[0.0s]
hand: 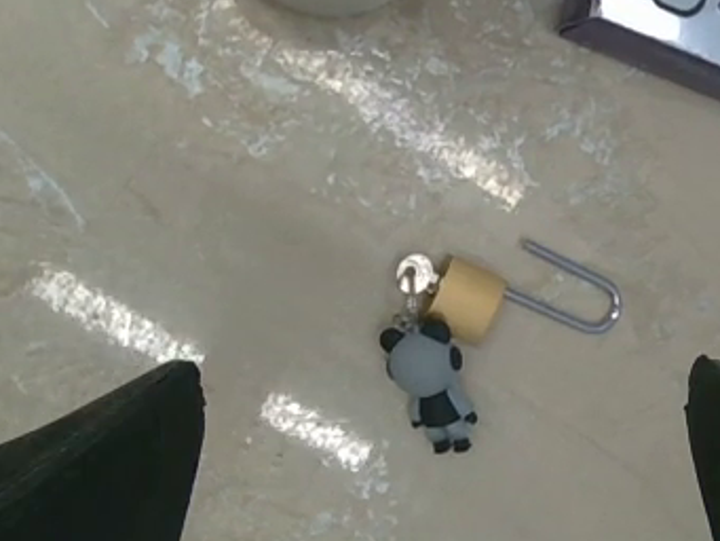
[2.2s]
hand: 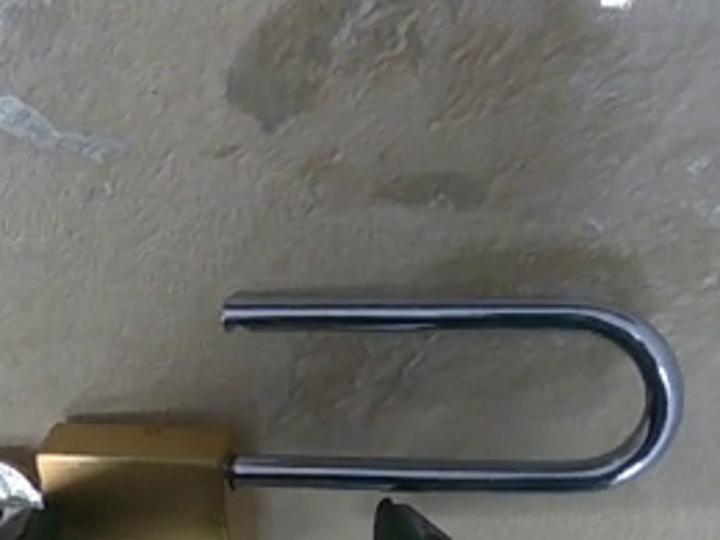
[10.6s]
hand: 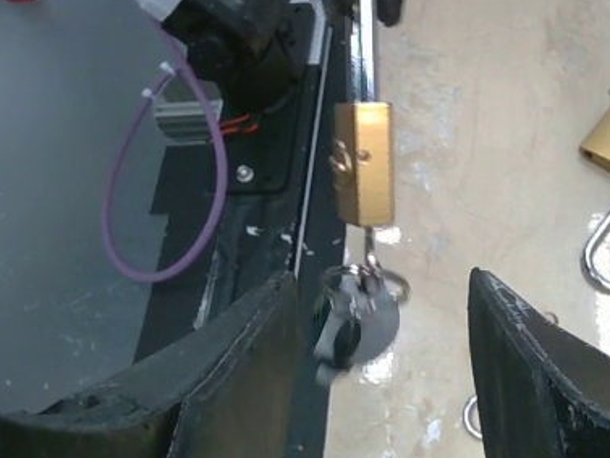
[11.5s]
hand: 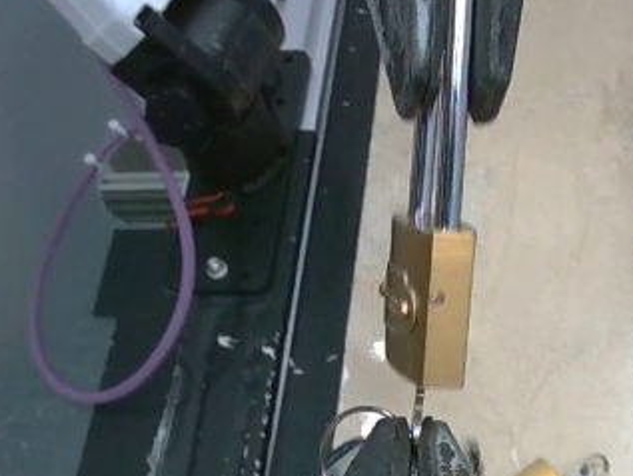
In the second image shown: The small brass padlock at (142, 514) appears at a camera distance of 142 millimeters.
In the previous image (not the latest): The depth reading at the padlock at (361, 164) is 131 millimeters.
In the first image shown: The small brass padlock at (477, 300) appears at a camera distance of 325 millimeters.
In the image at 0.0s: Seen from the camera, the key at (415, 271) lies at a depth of 334 millimeters.
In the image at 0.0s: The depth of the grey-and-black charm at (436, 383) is 322 millimeters.
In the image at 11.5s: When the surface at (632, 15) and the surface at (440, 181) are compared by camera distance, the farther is the surface at (632, 15).
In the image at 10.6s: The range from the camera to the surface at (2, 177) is 613 millimeters.
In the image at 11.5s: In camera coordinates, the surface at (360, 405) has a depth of 453 millimeters.
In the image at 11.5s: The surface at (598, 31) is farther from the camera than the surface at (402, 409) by 115 millimeters.
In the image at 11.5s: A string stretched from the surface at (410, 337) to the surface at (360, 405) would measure 333 millimeters.
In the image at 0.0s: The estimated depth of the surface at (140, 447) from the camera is 122 millimeters.
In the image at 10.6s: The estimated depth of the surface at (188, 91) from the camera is 583 millimeters.
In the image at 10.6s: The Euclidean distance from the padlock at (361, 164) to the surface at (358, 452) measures 331 millimeters.
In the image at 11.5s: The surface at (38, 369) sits 514 millimeters from the camera.
